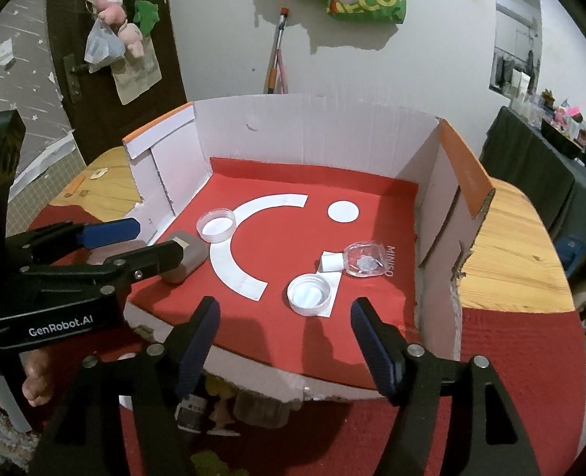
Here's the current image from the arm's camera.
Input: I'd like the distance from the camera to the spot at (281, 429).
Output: Maybe 117 millimetres.
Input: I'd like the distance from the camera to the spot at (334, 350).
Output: Maybe 151 millimetres.
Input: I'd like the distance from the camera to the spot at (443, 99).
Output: Maybe 819 millimetres.
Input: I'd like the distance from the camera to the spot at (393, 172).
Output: Maybe 232 millimetres.
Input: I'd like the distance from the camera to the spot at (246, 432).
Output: Maybe 114 millimetres.
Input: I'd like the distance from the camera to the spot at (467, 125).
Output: Maybe 848 millimetres.
